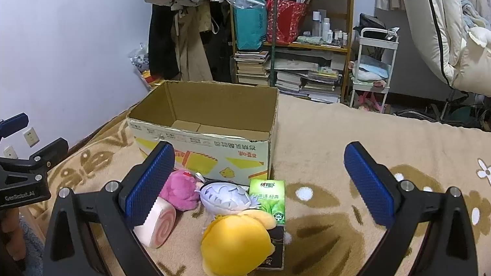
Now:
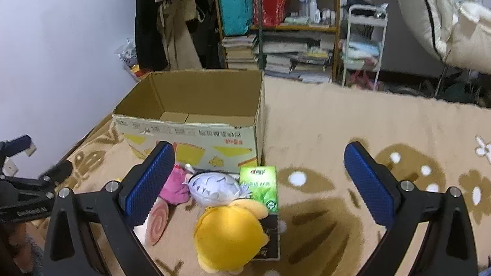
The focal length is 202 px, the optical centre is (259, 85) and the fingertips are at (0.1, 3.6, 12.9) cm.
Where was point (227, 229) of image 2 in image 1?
[235, 237]
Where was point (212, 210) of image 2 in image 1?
[221, 218]
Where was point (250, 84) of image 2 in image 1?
[265, 101]
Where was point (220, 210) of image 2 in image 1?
[230, 218]
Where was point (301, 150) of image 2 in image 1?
[310, 167]
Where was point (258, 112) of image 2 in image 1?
[272, 127]
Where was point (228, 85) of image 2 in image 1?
[244, 99]
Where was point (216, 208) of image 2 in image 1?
[226, 217]
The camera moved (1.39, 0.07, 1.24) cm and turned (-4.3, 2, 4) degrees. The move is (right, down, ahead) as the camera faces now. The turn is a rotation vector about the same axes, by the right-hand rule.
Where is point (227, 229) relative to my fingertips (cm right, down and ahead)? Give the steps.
Same point in image 1: (235, 237)
Lens distortion: too large to triangulate
Estimated depth ~ 17.4 cm
Right of the camera ~ -3.4 cm
Down from the camera ~ 15.5 cm
From the fingertips = (right, down, depth) - fingertips = (-3.4, 15.5, 17.4) - (0.1, 3.6, 12.9) = (-3.5, 11.9, 4.5) cm
Would closing now pinch that exact spot? no
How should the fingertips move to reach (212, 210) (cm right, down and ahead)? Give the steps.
Same point in image 1: (221, 218)
Lens distortion: too large to triangulate
Estimated depth ~ 19.8 cm
Right of the camera ~ -5.5 cm
Down from the camera ~ 14.6 cm
From the fingertips = (right, down, depth) - fingertips = (-5.5, 14.6, 19.8) - (0.1, 3.6, 12.9) = (-5.6, 11.0, 6.9) cm
Would closing now pinch that exact spot? no
